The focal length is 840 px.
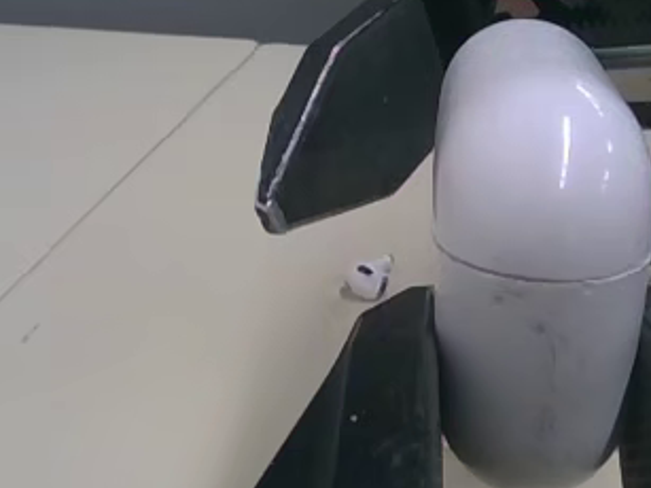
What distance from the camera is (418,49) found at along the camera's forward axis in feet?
0.464

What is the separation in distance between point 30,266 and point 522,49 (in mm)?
319

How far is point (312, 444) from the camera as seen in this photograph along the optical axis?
0.226 feet

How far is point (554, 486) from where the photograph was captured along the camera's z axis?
79 millimetres

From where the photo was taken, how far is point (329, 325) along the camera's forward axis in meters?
0.316

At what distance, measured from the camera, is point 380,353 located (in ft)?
0.255

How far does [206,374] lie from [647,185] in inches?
9.47

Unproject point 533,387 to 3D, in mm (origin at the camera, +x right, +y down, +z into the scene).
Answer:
(18, 13, 73)

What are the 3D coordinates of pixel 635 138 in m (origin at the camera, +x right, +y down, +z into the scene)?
(0.028, -0.010, 0.073)

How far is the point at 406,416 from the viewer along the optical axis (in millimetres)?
69

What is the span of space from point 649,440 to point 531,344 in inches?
0.55

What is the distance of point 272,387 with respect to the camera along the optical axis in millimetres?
287

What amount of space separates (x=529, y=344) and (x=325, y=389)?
18 millimetres

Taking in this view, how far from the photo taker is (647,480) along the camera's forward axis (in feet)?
0.234

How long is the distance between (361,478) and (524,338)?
0.061 feet

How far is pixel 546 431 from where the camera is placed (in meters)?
0.075

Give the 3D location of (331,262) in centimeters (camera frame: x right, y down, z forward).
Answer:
(0.3, 0.8, 35.6)

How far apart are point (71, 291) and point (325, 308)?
0.102 metres
